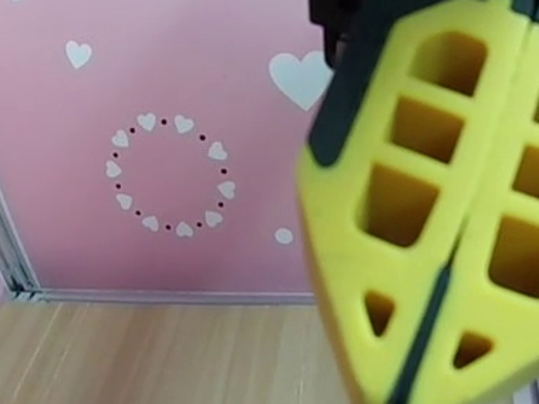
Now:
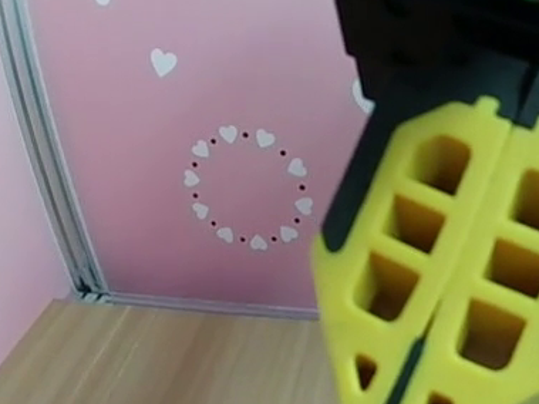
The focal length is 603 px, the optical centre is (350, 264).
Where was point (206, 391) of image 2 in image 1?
[142, 386]
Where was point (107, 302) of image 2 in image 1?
[40, 300]
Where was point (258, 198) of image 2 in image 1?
[180, 185]
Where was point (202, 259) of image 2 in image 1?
[130, 249]
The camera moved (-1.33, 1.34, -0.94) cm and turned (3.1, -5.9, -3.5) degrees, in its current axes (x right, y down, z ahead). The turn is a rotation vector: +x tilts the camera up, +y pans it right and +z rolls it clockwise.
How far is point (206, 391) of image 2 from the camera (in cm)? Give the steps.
In image 1: (142, 386)
Lens distortion: too large to triangulate
Depth: about 62.9 cm
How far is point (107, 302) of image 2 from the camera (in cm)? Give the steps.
In image 1: (40, 300)
Lens distortion: too large to triangulate
Depth: about 81.4 cm
